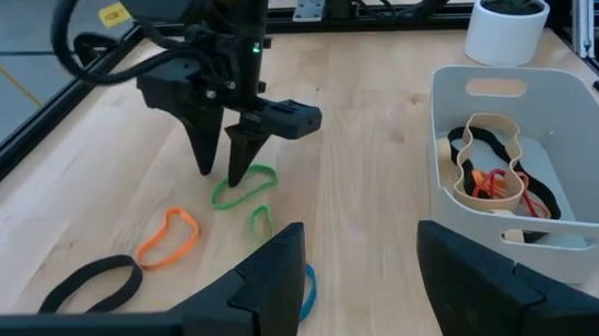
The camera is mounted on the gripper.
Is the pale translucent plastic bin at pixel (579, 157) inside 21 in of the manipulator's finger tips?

Yes

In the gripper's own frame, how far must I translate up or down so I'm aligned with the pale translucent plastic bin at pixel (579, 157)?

Down: 1.6 in

